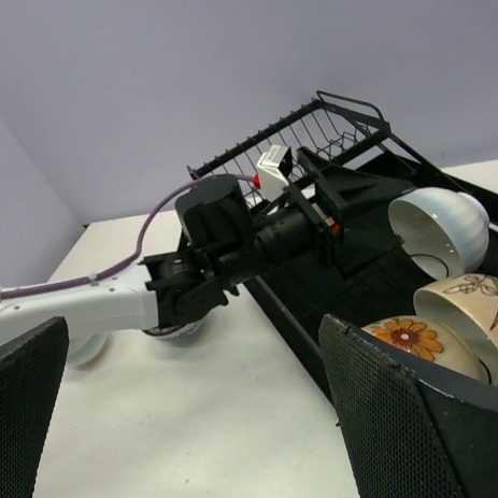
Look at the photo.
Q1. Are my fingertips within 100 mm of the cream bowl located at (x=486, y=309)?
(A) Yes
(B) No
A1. B

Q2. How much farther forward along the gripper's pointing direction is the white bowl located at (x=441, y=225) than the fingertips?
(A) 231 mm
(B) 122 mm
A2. A

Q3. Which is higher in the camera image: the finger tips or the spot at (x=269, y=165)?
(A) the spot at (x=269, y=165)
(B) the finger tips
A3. A

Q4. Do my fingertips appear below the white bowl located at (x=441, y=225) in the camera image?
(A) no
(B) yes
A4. B

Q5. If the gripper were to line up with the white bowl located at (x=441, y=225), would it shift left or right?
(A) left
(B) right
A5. B

